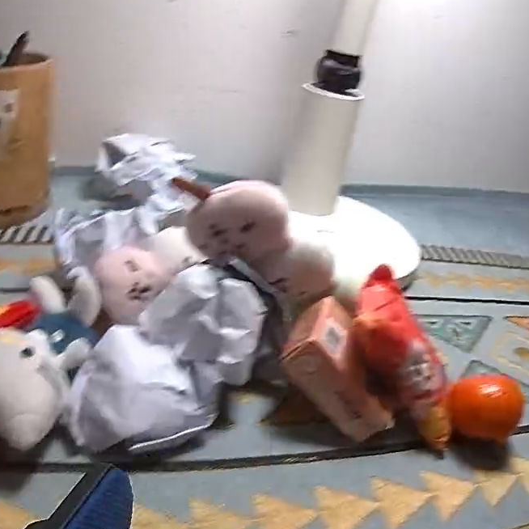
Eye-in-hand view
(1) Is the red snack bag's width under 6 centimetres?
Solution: yes
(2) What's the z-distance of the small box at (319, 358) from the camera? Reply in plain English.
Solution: The distance between the camera and the small box at (319, 358) comes out to 20.7 centimetres.
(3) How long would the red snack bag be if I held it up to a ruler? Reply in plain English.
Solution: Tip to tip, the red snack bag measures about 8.5 centimetres.
